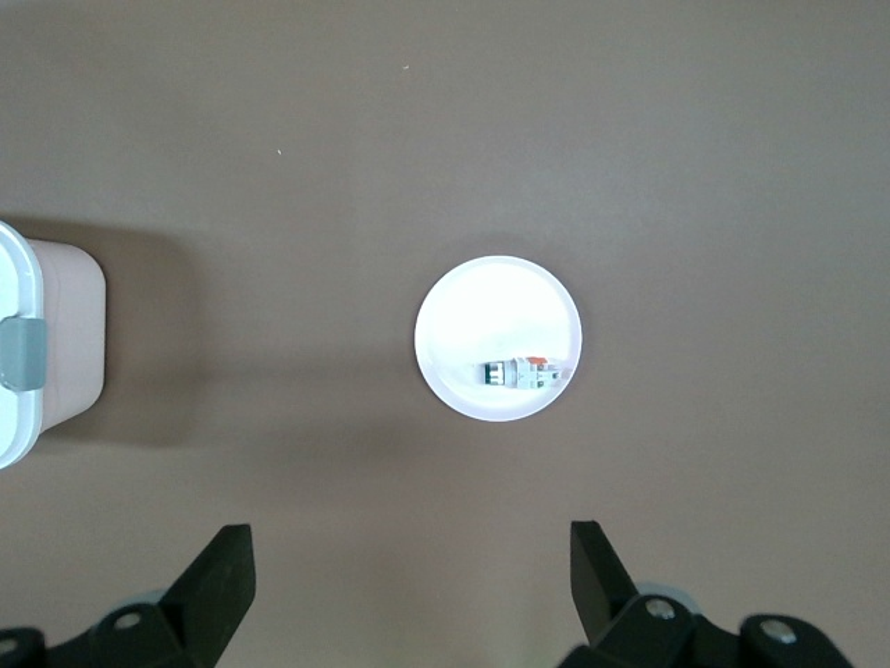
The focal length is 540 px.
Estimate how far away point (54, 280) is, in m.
0.513
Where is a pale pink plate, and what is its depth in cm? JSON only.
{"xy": [481, 313], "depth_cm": 60.6}
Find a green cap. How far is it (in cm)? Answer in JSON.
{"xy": [523, 373], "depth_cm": 58.3}
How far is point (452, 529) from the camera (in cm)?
64.1
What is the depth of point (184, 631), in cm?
11.2
